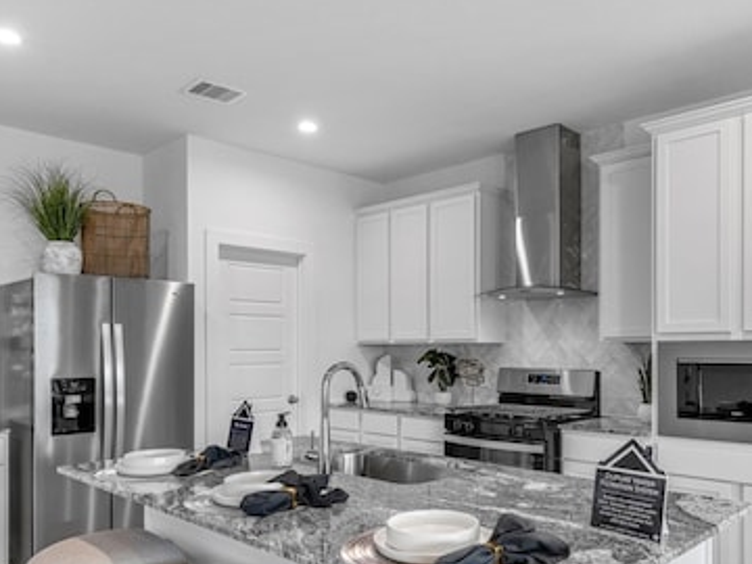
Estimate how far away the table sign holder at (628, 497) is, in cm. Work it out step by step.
Edge pixels: (632, 438), (632, 537)
Actual size ≈ 22.3 cm
Size in the image = 537 - 438 = 99 px
Focal length ≈ 690 px
Distance = focal length * actual size / size in the image = 690 * 22.3 / 99 = 155.4 cm
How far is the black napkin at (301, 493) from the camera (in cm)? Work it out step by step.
Edge pixels: (239, 507), (346, 492)
Actual size ≈ 28.6 cm
Size in the image = sqrt((346 - 239)^2 + (507 - 492)^2) = 108 px
Distance = focal length * actual size / size in the image = 690 * 28.6 / 108 = 182.7 cm
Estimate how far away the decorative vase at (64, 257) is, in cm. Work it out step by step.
Edge pixels: (41, 257), (82, 257)
Actual size ≈ 23.6 cm
Size in the image = 82 - 41 = 41 px
Distance = focal length * actual size / size in the image = 690 * 23.6 / 41 = 397.2 cm
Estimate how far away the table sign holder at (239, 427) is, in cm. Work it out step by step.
Edge pixels: (245, 400), (237, 454)
Actual size ≈ 19.5 cm
Size in the image = sqrt((245 - 237)^2 + (454 - 400)^2) = 55 px
Distance = focal length * actual size / size in the image = 690 * 19.5 / 55 = 244.6 cm
